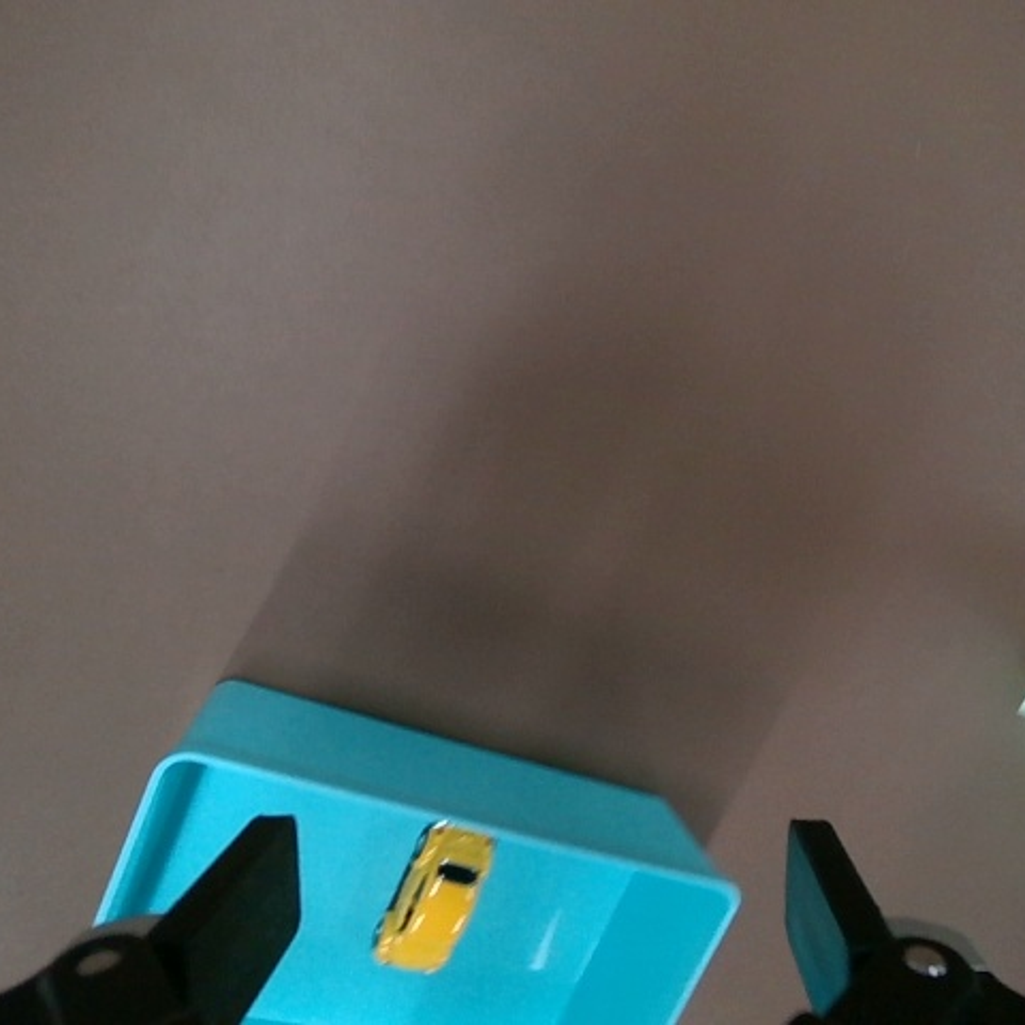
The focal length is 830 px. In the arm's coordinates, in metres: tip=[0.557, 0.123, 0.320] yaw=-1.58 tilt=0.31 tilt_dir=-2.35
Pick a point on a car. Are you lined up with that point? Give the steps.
Car: at (417, 934)
Where the gripper would land: (447, 466)
Offset right in the picture ≈ -0.042 m
Offset up in the picture ≈ -0.280 m
Picture right, in the arm's axes = (cos(yaw), sin(yaw)) = (cos(-1.58), sin(-1.58)) = (-0.009, -1.000)
Picture up, in the arm's axes = (-sin(yaw), cos(yaw)) = (1.000, -0.009)
Move = offset right · picture right + offset up · picture up = -0.042 · (-0.009, -1.000) + (-0.280) · (1.000, -0.009) = (-0.280, 0.045) m
Goal = tip + move = (0.557, 0.123) + (-0.280, 0.045) = (0.277, 0.168) m
Length of the move = √((-0.280)² + 0.045²) = 0.284 m
Lined up (within 0.02 m)? 0.284 ≥ 0.02, so no
